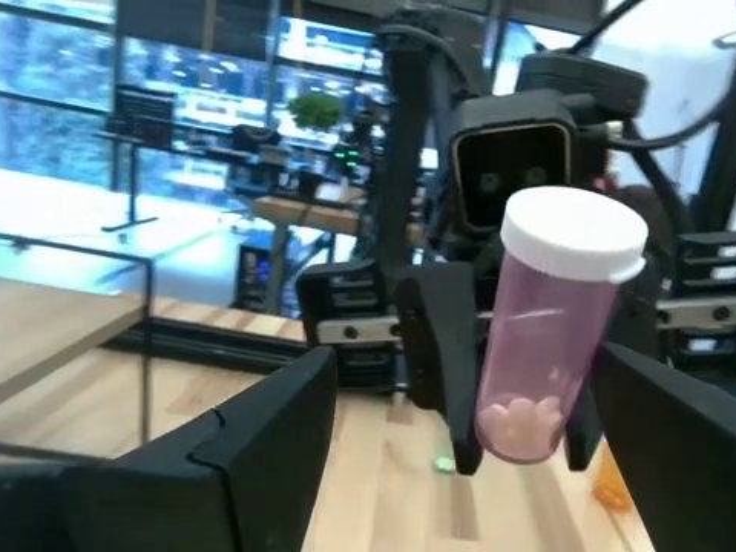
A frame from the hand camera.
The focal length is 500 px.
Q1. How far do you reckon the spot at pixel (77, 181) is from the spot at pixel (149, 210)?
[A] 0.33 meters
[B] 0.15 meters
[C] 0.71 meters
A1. [C] 0.71 meters

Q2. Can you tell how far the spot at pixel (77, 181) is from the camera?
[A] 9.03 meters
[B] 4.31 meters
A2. [B] 4.31 meters

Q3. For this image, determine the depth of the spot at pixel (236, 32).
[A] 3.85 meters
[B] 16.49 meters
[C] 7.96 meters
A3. [A] 3.85 meters

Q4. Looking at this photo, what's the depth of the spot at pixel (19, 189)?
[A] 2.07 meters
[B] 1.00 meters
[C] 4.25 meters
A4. [C] 4.25 meters

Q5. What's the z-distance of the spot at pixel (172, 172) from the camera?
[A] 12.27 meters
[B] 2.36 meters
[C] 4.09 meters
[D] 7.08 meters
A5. [C] 4.09 meters

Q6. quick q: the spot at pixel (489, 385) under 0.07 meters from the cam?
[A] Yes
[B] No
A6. [B] No

